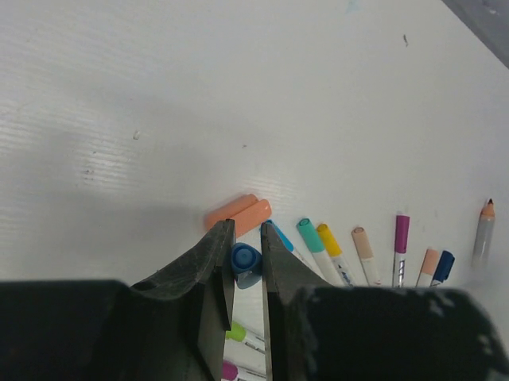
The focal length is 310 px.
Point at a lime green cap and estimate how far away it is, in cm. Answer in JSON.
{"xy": [239, 336], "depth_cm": 22.7}
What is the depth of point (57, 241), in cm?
16.8
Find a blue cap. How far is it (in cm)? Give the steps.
Position in the image: (446, 262)
Opposite edges: (439, 281), (449, 253)
Apparent size = sqrt((449 - 439)^2 + (281 - 253)^2) = 30 px
Physical size ≈ 3.9 cm
Depth = focal length * physical size / apparent size = 310 * 3.9 / 30 = 40.3 cm
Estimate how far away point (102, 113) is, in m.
0.17
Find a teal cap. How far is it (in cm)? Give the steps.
Position in the image: (305, 226)
Opposite edges: (301, 220), (319, 252)
Apparent size = sqrt((319 - 301)^2 + (252 - 220)^2) = 37 px
Physical size ≈ 3.2 cm
Depth = focal length * physical size / apparent size = 310 * 3.2 / 37 = 26.8 cm
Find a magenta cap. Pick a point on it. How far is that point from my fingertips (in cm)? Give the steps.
Where the fingertips would meet: pixel (248, 227), depth ≈ 15.0 cm
Magenta cap: pixel (402, 220), depth ≈ 33.2 cm
Ahead = object depth - fingertip depth = 33.2 - 15.0 = 18.2 cm
Right of the fingertips ≈ 15.9 cm
Down from the fingertips ≈ 1.3 cm
Total distance = sqrt(ahead^2 + right^2 + down^2) = sqrt(18.2^2 + 15.9^2 + 1.3^2) = 24.2 cm
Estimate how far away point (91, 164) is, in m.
0.17
